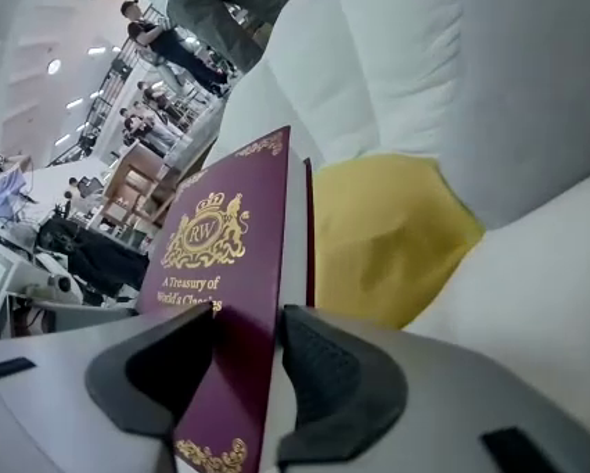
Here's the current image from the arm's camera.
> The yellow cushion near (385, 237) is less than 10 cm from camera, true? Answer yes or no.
no
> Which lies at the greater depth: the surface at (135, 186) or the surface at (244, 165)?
the surface at (135, 186)
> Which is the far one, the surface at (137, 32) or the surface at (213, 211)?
the surface at (137, 32)
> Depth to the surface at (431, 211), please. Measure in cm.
24.5 cm
